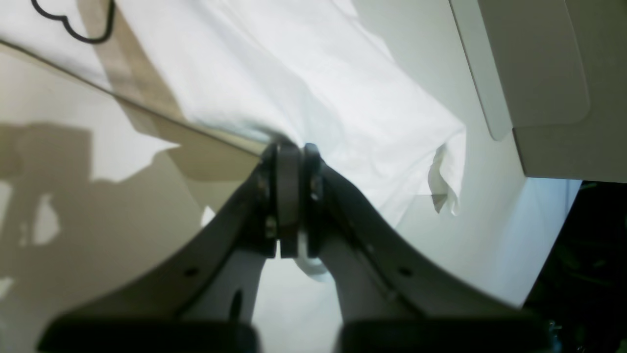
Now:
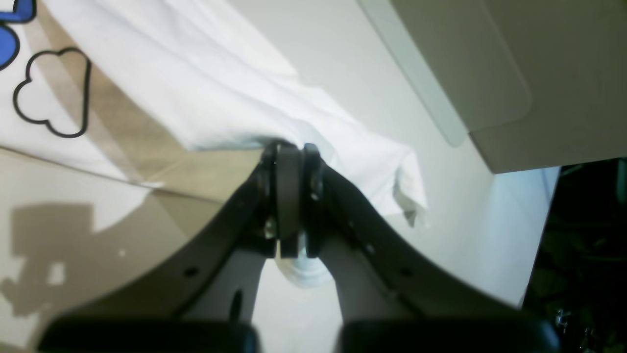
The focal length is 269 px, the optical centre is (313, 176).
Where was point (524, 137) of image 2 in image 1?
[575, 142]
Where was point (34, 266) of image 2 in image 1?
[21, 202]
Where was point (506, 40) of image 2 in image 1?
[596, 27]
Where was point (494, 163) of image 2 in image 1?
[528, 166]
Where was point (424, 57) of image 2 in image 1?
[488, 32]
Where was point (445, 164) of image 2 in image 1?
[482, 157]
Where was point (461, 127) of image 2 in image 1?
[506, 120]
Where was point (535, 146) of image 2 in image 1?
[584, 154]
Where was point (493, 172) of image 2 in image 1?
[525, 175]
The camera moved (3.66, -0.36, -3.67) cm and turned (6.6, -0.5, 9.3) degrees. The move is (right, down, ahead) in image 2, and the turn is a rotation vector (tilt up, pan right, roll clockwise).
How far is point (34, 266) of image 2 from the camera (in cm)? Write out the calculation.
Same point in image 1: (21, 202)
Lens distortion: too large to triangulate
Depth by eye ≈ 19.1 cm
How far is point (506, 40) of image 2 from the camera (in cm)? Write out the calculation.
Same point in image 1: (596, 27)
Lens distortion: too large to triangulate
Depth by eye ≈ 33.7 cm
